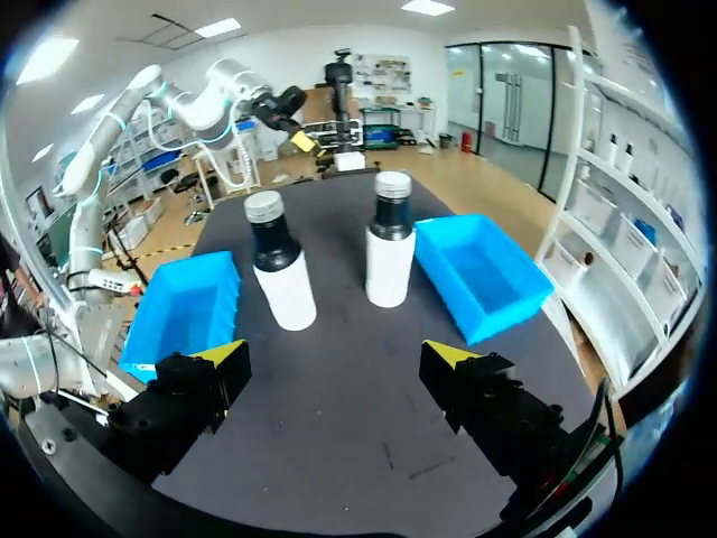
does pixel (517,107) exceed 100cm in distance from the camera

yes

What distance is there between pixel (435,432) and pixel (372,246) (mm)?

250mm

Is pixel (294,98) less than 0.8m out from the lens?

yes

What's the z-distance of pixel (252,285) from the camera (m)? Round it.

0.41m

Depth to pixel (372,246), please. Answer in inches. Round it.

12in

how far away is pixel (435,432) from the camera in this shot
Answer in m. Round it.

0.21m

